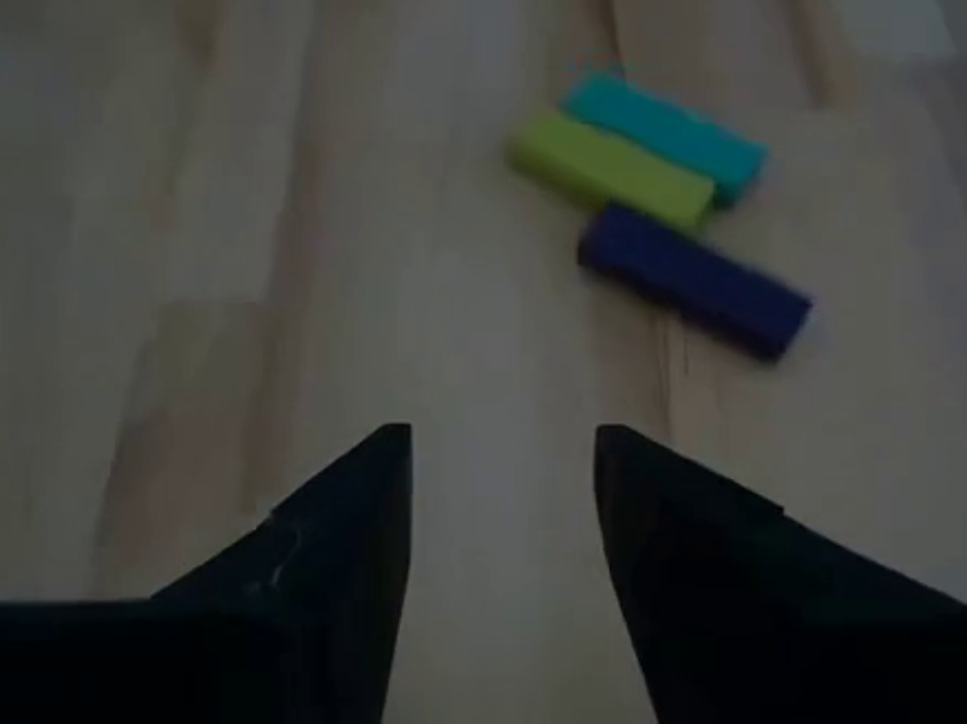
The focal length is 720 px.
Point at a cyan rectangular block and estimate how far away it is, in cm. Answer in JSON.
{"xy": [606, 104], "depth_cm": 27.8}
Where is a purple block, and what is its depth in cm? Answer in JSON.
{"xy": [641, 252], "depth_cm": 24.7}
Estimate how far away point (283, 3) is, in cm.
35.0
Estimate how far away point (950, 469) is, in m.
0.215
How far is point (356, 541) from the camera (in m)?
0.068
